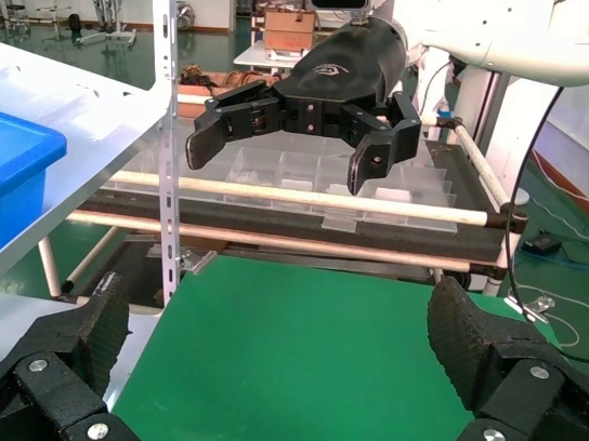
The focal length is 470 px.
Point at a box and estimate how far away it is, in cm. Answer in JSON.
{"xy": [287, 26], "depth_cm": 284.1}
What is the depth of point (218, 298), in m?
0.760
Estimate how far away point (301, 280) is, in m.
0.811
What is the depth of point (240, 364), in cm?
64.8
